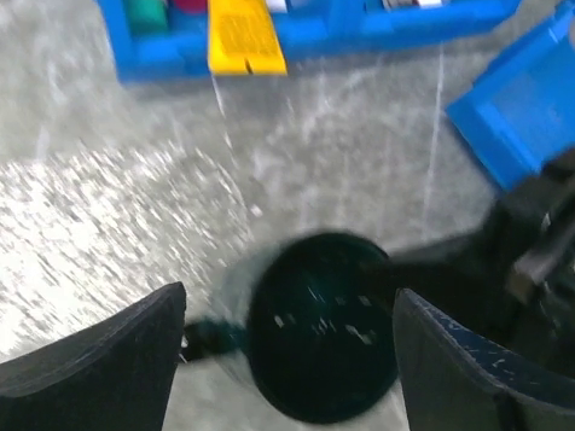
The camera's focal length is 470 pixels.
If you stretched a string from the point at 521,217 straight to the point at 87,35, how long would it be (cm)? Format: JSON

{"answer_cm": 32.2}

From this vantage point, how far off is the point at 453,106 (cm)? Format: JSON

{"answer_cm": 37.1}

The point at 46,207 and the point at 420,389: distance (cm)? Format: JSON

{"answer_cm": 29.0}

